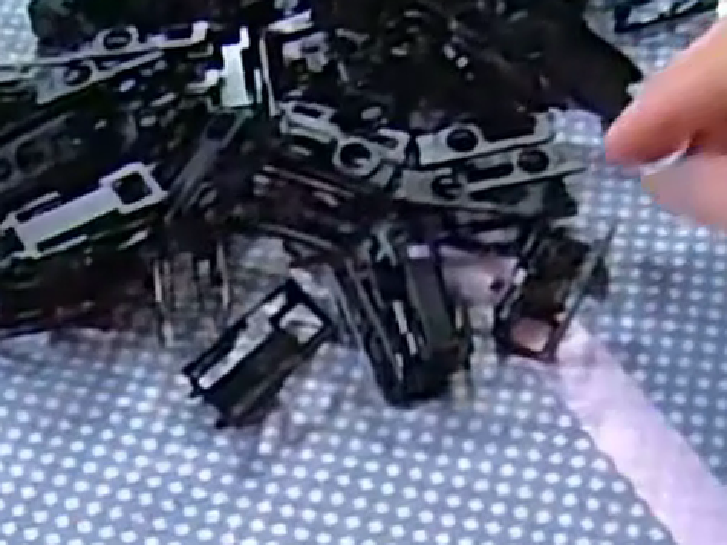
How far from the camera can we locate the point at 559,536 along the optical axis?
0.28 meters

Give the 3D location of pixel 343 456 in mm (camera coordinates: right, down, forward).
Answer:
(-5, 45, 286)

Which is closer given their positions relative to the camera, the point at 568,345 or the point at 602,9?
the point at 568,345

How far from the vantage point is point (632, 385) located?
299 millimetres

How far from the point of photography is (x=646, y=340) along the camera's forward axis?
305 millimetres

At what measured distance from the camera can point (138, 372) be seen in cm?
29.6

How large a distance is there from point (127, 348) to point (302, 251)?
2.12 inches

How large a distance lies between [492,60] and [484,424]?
10.7cm

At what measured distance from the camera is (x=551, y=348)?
0.30 metres

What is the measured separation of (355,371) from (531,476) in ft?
0.16

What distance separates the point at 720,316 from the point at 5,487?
186 mm

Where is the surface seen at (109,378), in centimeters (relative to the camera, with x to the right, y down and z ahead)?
(-6.5, 2.7, 29.4)

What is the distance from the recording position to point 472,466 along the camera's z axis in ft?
0.94

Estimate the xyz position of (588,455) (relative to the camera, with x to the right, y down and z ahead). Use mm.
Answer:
(54, 44, 289)

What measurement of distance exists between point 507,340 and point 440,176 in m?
0.05

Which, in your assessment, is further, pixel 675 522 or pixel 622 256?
pixel 622 256

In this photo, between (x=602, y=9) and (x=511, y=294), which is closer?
(x=511, y=294)

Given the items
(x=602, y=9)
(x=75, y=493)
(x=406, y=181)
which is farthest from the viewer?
(x=602, y=9)

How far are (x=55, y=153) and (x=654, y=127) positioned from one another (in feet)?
0.49

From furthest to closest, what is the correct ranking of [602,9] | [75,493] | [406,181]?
[602,9]
[406,181]
[75,493]

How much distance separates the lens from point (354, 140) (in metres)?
0.32

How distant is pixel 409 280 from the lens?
0.987 feet

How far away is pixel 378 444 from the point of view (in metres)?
0.29
